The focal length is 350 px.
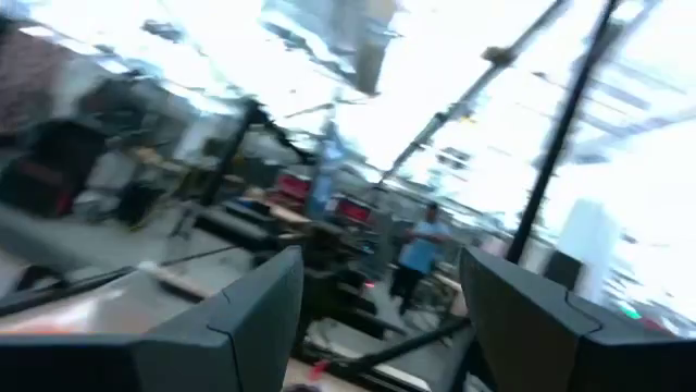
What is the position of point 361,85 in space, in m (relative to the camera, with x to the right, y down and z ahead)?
(0.110, -1.187, 3.682)

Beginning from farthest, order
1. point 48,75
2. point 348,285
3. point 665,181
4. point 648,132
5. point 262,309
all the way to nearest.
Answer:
point 48,75 > point 648,132 > point 665,181 > point 348,285 > point 262,309

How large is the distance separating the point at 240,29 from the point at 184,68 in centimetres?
74.3

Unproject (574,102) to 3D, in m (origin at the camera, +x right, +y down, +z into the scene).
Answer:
(0.435, -0.187, 0.678)

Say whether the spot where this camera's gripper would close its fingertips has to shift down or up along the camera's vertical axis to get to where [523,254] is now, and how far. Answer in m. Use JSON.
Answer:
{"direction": "down", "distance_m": 0.088}

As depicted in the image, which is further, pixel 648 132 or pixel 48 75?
pixel 48 75

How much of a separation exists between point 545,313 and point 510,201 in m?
4.044

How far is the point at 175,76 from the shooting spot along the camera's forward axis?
3.775 m

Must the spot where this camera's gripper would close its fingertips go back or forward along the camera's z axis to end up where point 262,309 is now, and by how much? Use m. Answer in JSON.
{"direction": "back", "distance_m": 0.039}

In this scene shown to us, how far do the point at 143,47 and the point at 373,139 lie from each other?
8.667ft

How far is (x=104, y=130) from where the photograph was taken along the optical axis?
141.13 inches

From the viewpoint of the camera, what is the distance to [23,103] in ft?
11.031

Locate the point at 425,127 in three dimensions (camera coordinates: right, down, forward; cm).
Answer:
(80.3, -76.5, 379.0)

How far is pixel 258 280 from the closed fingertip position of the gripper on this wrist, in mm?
43

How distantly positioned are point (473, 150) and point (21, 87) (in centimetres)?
453.8

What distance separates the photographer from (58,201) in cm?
324.3

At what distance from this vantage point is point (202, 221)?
1109 millimetres

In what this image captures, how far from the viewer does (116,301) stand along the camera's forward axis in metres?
0.465

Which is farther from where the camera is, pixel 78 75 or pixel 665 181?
pixel 78 75

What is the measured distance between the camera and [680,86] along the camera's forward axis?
284.4cm

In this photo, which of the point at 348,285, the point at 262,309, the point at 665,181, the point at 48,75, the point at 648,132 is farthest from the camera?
the point at 48,75

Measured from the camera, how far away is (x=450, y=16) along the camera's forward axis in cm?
331.3

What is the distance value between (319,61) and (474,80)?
1635 mm

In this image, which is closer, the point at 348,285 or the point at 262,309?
the point at 262,309

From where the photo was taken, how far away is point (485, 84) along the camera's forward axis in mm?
3600

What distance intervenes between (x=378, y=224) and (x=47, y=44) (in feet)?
12.307

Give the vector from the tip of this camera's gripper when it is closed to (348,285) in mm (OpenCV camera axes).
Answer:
(-14, 120, 458)
